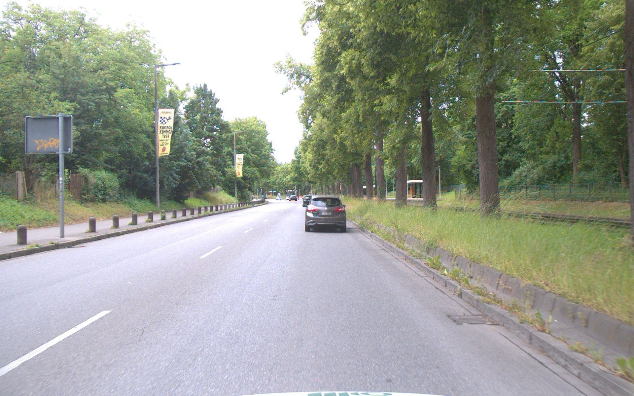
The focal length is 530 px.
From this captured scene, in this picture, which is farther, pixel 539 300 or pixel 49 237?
pixel 49 237

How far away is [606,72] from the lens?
3085 centimetres

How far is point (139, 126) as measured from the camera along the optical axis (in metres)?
40.3

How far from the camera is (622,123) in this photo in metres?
31.4

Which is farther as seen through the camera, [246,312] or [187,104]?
[187,104]

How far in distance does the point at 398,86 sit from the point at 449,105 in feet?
19.6

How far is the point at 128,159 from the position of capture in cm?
4167

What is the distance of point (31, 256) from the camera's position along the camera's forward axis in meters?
13.8

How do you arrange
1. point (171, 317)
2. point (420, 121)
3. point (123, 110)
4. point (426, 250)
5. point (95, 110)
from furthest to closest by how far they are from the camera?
point (123, 110) > point (95, 110) > point (420, 121) > point (426, 250) > point (171, 317)

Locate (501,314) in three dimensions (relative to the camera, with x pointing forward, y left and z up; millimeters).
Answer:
(6704, -2255, -1438)

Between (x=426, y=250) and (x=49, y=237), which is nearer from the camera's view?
(x=426, y=250)

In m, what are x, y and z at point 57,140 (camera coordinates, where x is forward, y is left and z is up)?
(18.35, 9.12, 1.80)

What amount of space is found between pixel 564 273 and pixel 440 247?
5321 millimetres

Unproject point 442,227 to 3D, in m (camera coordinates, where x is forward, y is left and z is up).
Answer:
(12.72, -2.86, -0.74)

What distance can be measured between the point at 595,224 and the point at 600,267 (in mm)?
4801

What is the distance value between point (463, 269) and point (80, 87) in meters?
32.9

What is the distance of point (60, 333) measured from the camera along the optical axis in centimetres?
586

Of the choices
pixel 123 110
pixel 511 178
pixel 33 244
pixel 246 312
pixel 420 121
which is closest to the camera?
pixel 246 312

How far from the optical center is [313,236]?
781 inches

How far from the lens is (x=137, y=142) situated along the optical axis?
3998 centimetres

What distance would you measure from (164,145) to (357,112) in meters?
20.6

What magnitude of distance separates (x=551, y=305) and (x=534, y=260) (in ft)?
3.90

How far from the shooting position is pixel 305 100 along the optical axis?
1173 inches
